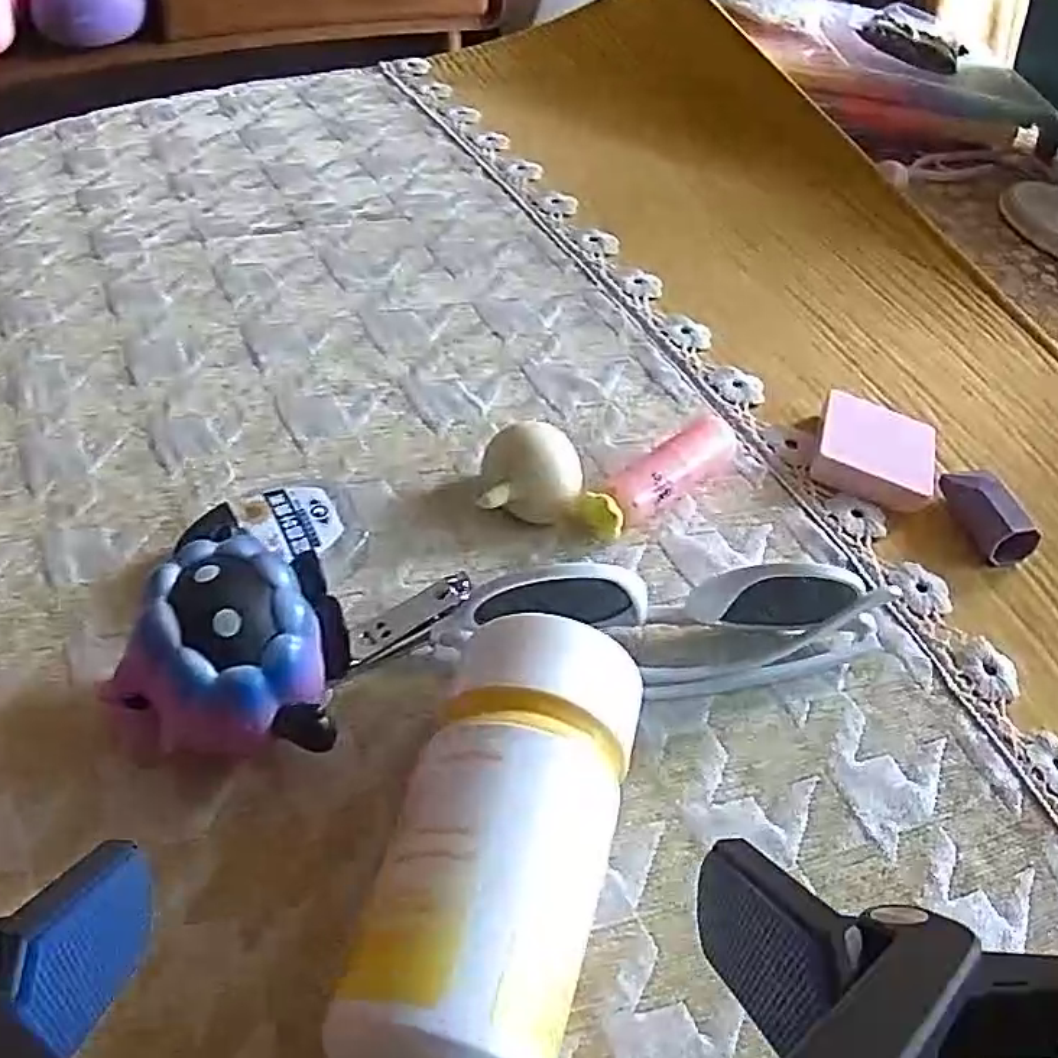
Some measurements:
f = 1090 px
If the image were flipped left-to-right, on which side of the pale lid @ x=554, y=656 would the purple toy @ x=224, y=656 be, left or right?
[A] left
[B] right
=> [B]
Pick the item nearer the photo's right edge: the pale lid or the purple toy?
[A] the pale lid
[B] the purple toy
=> [A]
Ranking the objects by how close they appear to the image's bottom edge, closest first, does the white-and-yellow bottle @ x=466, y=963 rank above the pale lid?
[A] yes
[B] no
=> [A]
